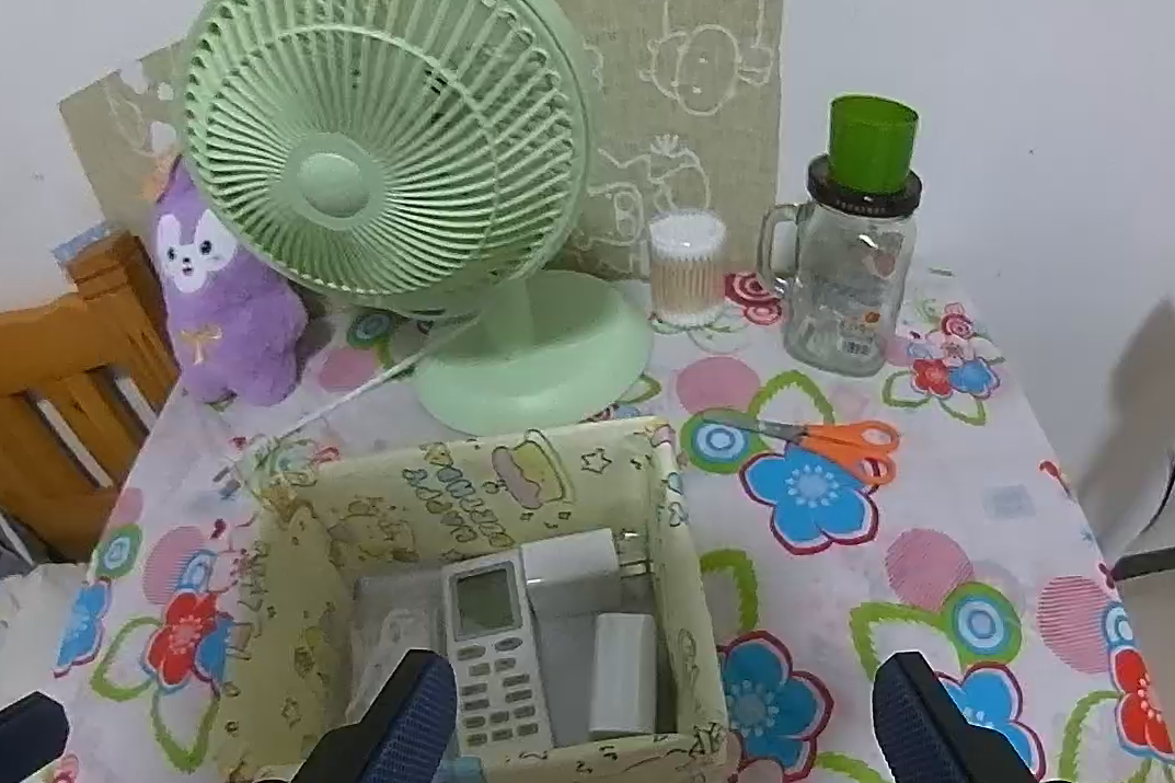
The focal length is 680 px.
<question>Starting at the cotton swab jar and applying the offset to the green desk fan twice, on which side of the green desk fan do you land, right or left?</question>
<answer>left</answer>
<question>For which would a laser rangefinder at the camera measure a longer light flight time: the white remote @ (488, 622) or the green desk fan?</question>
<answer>the white remote</answer>
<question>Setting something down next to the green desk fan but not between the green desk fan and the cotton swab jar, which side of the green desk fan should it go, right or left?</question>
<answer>left</answer>
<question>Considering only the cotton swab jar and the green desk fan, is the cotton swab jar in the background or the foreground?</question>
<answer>the background</answer>
